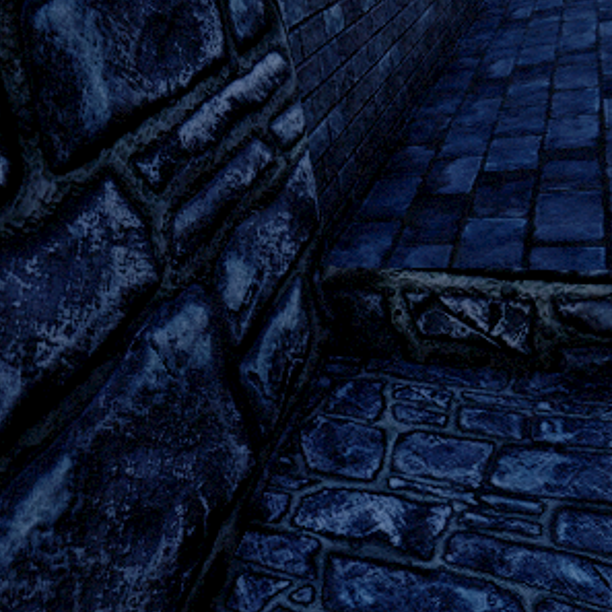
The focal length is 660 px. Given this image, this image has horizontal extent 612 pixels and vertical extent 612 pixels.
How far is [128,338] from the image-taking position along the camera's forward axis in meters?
1.67

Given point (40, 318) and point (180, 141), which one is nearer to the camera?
point (40, 318)

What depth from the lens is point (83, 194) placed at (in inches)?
57.8

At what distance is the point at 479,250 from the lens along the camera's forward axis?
290 centimetres

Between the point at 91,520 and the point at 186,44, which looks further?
the point at 186,44

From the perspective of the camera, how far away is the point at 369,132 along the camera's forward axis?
12.5ft

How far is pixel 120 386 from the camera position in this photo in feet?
5.39

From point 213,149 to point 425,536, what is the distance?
4.63ft

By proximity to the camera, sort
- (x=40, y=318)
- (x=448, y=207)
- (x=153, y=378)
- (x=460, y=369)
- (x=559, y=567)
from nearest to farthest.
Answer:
(x=40, y=318) → (x=153, y=378) → (x=559, y=567) → (x=460, y=369) → (x=448, y=207)

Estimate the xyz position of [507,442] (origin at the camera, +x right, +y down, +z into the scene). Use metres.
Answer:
(0.68, 0.47, 2.61)

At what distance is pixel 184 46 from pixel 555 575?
1867mm

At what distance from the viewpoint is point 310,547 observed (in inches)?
91.4

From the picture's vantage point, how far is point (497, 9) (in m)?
7.44

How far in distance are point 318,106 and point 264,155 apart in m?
0.75

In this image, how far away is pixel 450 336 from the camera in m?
2.95

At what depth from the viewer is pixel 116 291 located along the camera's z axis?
5.27ft

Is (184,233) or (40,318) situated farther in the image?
(184,233)

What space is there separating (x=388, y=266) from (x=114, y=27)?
165 cm

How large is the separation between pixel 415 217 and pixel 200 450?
174 centimetres

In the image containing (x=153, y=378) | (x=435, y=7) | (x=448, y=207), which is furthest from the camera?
(x=435, y=7)

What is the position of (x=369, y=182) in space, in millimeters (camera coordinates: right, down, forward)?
(329, -707, 3797)

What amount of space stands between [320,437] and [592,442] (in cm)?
93

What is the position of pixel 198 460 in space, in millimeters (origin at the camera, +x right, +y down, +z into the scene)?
(-339, 464, 2037)
